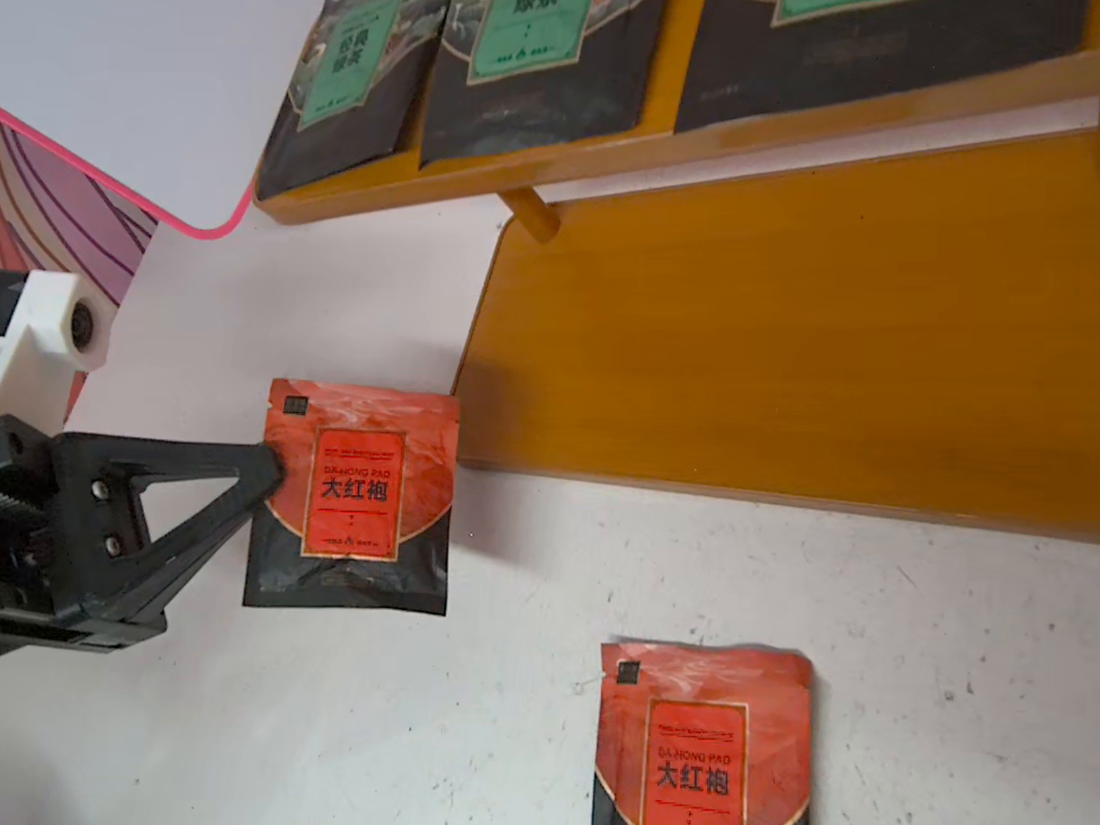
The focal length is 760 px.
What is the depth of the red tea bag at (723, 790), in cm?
27.0
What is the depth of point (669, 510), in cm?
31.0
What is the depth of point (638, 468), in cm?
31.4
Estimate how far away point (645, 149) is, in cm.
19.0
